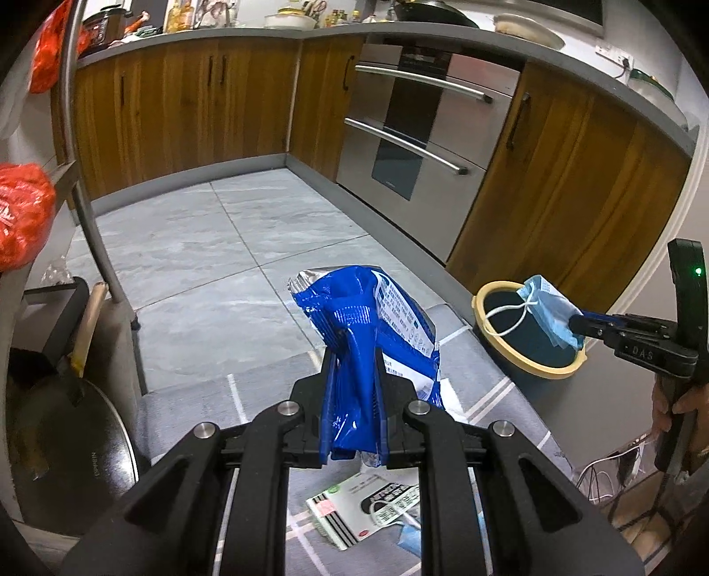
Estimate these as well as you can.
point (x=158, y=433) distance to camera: 9 inches
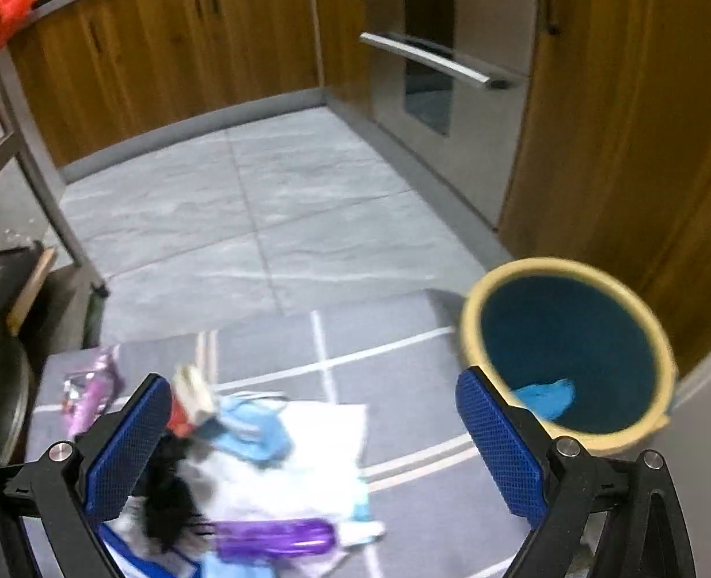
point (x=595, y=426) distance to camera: 15 inches
